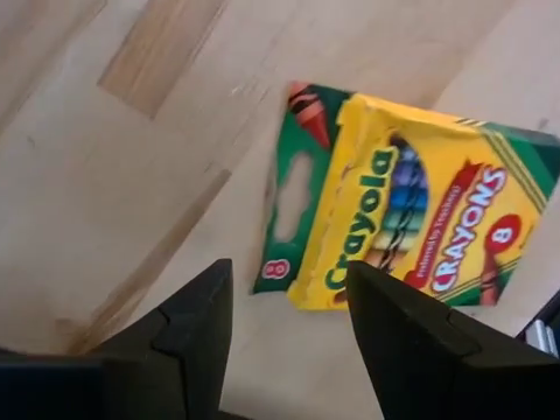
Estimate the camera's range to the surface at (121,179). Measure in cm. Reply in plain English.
I'd say 10.1 centimeters.
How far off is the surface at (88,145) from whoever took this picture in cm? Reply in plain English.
Close to 9.5 centimeters.
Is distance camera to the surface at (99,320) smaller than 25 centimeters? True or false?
true
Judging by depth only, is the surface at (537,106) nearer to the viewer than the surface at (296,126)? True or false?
false
